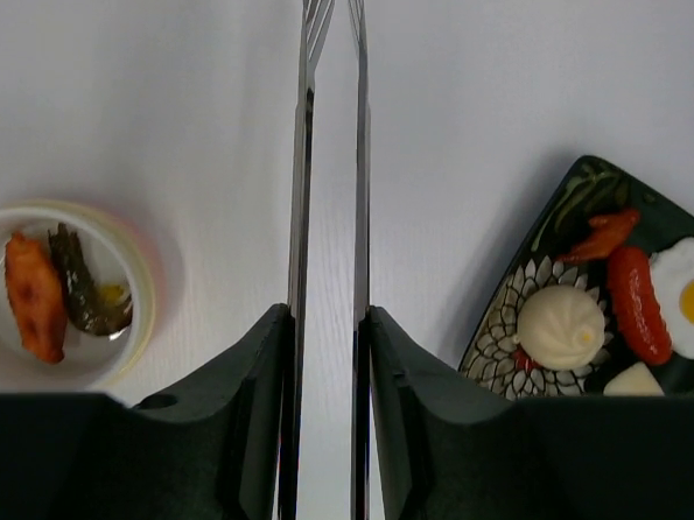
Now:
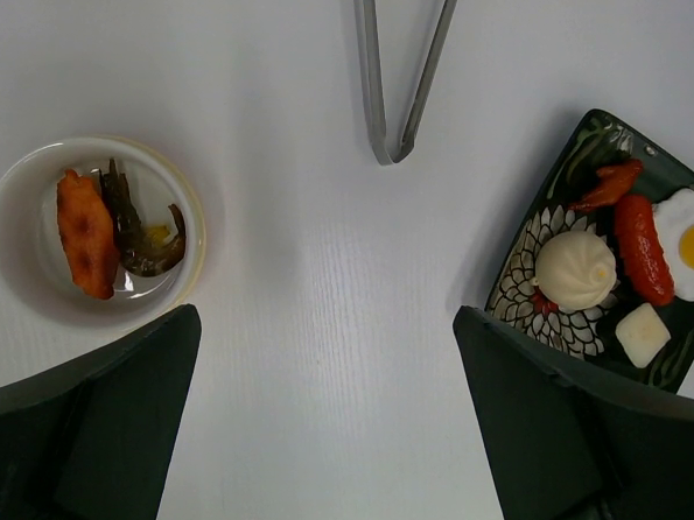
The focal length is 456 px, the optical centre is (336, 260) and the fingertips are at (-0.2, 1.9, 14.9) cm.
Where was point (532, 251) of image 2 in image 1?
[514, 305]
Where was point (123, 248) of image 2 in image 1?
[74, 310]
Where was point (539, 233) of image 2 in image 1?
[523, 287]
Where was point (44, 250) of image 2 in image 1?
out of view
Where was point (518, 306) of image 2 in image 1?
[497, 363]
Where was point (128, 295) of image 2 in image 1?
[83, 356]
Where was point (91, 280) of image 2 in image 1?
[39, 345]
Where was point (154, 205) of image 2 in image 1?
[107, 264]
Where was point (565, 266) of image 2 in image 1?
[546, 327]
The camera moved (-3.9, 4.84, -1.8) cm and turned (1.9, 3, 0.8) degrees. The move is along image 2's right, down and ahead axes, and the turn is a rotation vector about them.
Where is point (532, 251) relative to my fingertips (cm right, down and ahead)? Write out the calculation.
Match in image 1: (514, 305)
Lens distortion: small
With the camera's turn undone = (514, 305) rotated by (-1.9, -3, -0.8) degrees = (488, 317)
Parallax in y = 317 - 251 = 66 px
Pixels from centre = 317 - 260 = 57 px
Depth = (focal length · move down - pixels from centre · move ahead) / parallax = (456 · 4.84 - 57 · (-1.8)) / 66 = (2207.04 - (-102.6)) / 66 = 2309.64 / 66 = 35.0 cm
Right of the camera = (x - centre x) · depth / focal length = (532 - 336) · 35.0 / 456 = 15.0 cm
Down from the camera = (y - centre y) · depth / focal length = (251 - 260) · 35.0 / 456 = -0.7 cm
Offset = (right, down, depth) - fingertips = (15.0, -0.7, 35.0) - (-0.2, 1.9, 14.9) = (15.2, -2.6, 20.1) cm
Would closing now pinch that exact spot? no
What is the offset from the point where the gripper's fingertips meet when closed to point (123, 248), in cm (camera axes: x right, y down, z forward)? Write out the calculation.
Match in image 1: (74, 310)
Lens distortion: small
With the camera's turn undone = (74, 310) rotated by (-1.9, -3, -0.8) degrees = (41, 331)
Parallax in y = 331 - 248 = 83 px
Pixels from centre = 331 - 260 = 71 px
Depth = (focal length · move down - pixels from centre · move ahead) / parallax = (456 · 4.84 - 71 · (-1.8)) / 83 = (2207.04 - (-127.8)) / 83 = 2334.84 / 83 = 28.1 cm
Right of the camera = (x - centre x) · depth / focal length = (123 - 336) · 28.1 / 456 = -13.1 cm
Down from the camera = (y - centre y) · depth / focal length = (248 - 260) · 28.1 / 456 = -0.7 cm
Offset = (right, down, depth) - fingertips = (-13.1, -0.7, 28.1) - (-0.2, 1.9, 14.9) = (-12.9, -2.6, 13.2) cm
Would closing now pinch that exact spot? no
